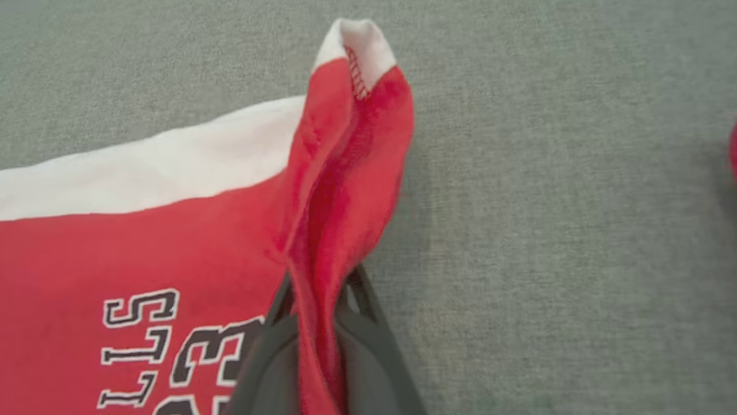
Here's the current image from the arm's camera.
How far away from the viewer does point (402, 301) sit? 5.5 inches.
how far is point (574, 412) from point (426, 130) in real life 4.0 inches.
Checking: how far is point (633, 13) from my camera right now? 7.0 inches.
